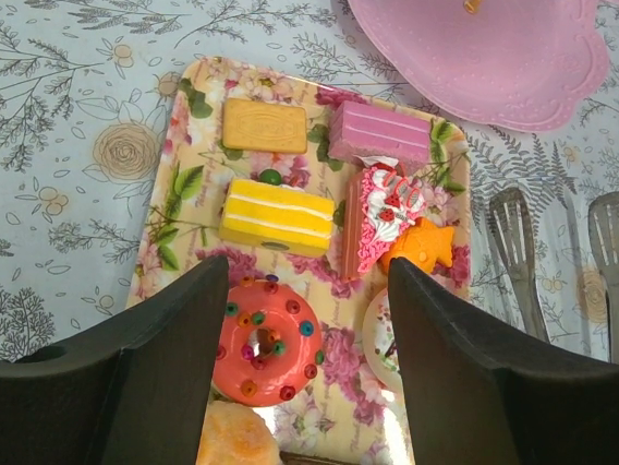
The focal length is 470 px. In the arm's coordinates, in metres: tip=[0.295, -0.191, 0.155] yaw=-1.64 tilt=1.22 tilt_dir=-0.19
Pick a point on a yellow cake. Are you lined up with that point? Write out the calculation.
Yellow cake: pixel (277, 218)
Spot straight below the gripper: (247, 307)
Offset right in the picture ≈ 0.015 m
Offset up in the picture ≈ 0.051 m
Picture right, in the arm's axes = (cos(yaw), sin(yaw)) = (cos(-1.64), sin(-1.64)) = (-0.069, -0.998)
Picture up, in the arm's axes = (-sin(yaw), cos(yaw)) = (0.998, -0.069)
Move = offset right * picture right + offset up * picture up = 0.015 * (-0.069, -0.998) + 0.051 * (0.998, -0.069) = (0.050, -0.018) m
Target = tip + move = (0.295, -0.191) + (0.050, -0.018) = (0.345, -0.209) m
Length of the move = sqrt(0.050^2 + (-0.018)^2) = 0.053 m
Lined up (within 0.02 m)? 0.053 >= 0.02, so no
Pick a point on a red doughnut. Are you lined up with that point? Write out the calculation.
Red doughnut: pixel (270, 334)
Spot straight below the gripper: (247, 307)
Offset right in the picture ≈ 0.014 m
Offset up in the picture ≈ -0.014 m
Picture right, in the arm's axes = (cos(yaw), sin(yaw)) = (cos(-1.64), sin(-1.64)) = (-0.069, -0.998)
Picture up, in the arm's axes = (-sin(yaw), cos(yaw)) = (0.998, -0.069)
Move = offset right * picture right + offset up * picture up = 0.014 * (-0.069, -0.998) + (-0.014) * (0.998, -0.069) = (-0.015, -0.013) m
Target = tip + move = (0.295, -0.191) + (-0.015, -0.013) = (0.280, -0.204) m
Length of the move = sqrt((-0.015)^2 + (-0.013)^2) = 0.01985 m
Lined up (within 0.02 m)? 0.01985 < 0.02, so yes
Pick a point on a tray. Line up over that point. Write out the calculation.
Tray: pixel (331, 421)
Spot straight below the gripper: (247, 307)
Offset right in the picture ≈ 0.059 m
Offset up in the picture ≈ -0.062 m
Picture right, in the arm's axes = (cos(yaw), sin(yaw)) = (cos(-1.64), sin(-1.64)) = (-0.069, -0.998)
Picture up, in the arm's axes = (-sin(yaw), cos(yaw)) = (0.998, -0.069)
Move = offset right * picture right + offset up * picture up = 0.059 * (-0.069, -0.998) + (-0.062) * (0.998, -0.069) = (-0.066, -0.055) m
Target = tip + move = (0.295, -0.191) + (-0.066, -0.055) = (0.229, -0.246) m
Length of the move = sqrt((-0.066)^2 + (-0.055)^2) = 0.086 m
Lined up already (within 0.02 m)? 0.086 >= 0.02, so no
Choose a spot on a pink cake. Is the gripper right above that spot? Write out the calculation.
Pink cake: pixel (373, 131)
Spot straight below the gripper: (247, 307)
Offset right in the picture ≈ 0.079 m
Offset up in the picture ≈ 0.119 m
Picture right, in the arm's axes = (cos(yaw), sin(yaw)) = (cos(-1.64), sin(-1.64)) = (-0.069, -0.998)
Picture up, in the arm's axes = (-sin(yaw), cos(yaw)) = (0.998, -0.069)
Move = offset right * picture right + offset up * picture up = 0.079 * (-0.069, -0.998) + 0.119 * (0.998, -0.069) = (0.113, -0.087) m
Target = tip + move = (0.295, -0.191) + (0.113, -0.087) = (0.408, -0.278) m
Length of the move = sqrt(0.113^2 + (-0.087)^2) = 0.143 m
Lined up (within 0.02 m)? 0.143 >= 0.02, so no
